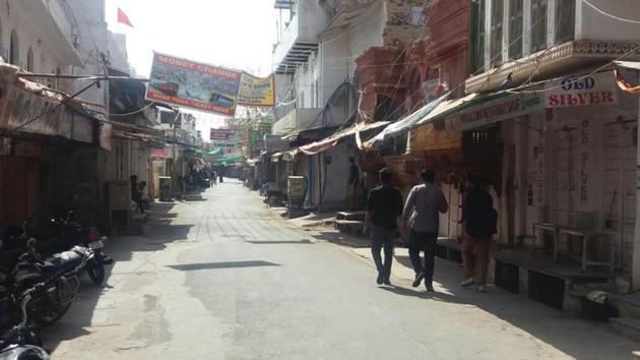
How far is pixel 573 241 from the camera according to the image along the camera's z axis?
1018cm

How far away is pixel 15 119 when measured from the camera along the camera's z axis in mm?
7008

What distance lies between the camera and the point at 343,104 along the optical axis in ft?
90.7

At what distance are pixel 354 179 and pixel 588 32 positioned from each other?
16557 millimetres

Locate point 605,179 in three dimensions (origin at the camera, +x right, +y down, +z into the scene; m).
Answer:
(4.27, -0.01, 9.35)

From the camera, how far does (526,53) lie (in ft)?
32.1

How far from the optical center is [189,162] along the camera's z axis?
197 ft

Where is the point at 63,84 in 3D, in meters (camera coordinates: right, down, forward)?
(-7.75, -2.87, 18.92)

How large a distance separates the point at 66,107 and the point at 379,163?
1097 cm

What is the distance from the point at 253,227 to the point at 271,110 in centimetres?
2752

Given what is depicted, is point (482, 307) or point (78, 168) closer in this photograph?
point (482, 307)

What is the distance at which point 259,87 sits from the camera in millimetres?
23312

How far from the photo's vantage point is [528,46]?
9.76m

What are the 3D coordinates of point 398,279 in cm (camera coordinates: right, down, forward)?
(135, 170, 1077)

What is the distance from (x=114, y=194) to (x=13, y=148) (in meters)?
5.51

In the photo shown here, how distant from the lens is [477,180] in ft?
31.5

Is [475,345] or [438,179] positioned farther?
[438,179]

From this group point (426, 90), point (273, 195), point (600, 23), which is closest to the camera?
point (600, 23)

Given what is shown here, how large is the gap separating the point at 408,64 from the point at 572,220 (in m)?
10.2

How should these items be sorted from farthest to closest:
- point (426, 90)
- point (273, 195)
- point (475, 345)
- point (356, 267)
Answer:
1. point (273, 195)
2. point (426, 90)
3. point (356, 267)
4. point (475, 345)

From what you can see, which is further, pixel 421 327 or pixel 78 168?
pixel 78 168

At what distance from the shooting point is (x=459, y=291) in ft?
31.7

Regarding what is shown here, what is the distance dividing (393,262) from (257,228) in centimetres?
953
